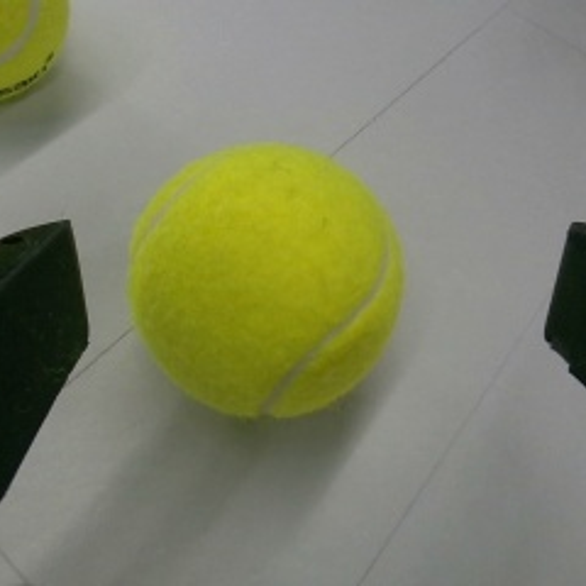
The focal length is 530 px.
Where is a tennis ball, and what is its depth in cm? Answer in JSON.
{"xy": [267, 252], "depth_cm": 10.1}
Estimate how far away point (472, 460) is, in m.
0.152
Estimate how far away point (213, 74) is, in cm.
21.2
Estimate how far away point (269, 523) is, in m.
0.136
